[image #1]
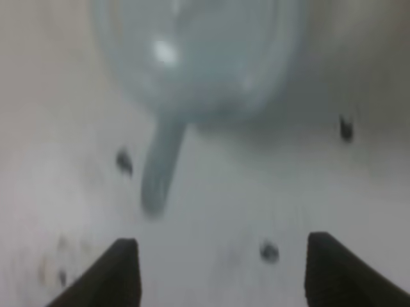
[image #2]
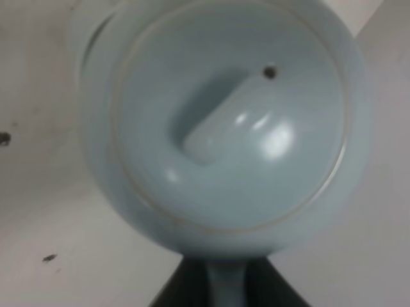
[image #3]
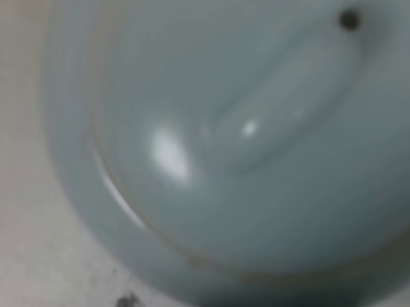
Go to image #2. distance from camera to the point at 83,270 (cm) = 32.4
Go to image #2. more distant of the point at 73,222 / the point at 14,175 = point at 73,222
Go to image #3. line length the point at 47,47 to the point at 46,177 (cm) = 3.4
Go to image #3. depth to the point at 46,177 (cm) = 16.9
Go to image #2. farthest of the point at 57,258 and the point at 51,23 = point at 57,258
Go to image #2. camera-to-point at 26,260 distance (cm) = 26.9
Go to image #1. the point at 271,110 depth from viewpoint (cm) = 19.1
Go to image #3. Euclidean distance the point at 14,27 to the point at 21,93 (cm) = 1.7
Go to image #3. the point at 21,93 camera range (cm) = 16.7
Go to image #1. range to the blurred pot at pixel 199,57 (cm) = 18.7
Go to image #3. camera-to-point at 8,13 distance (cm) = 16.5
